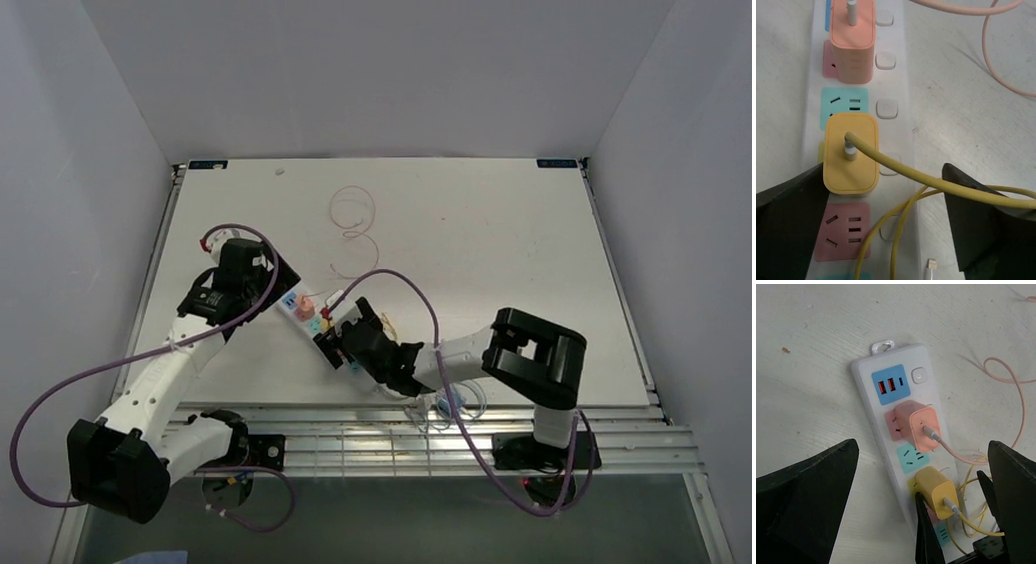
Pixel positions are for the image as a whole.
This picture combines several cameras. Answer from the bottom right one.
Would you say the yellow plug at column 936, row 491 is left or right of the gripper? Right.
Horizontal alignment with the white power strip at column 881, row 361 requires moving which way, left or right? Left.
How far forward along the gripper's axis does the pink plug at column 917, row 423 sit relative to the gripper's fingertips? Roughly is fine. Roughly 5 cm.
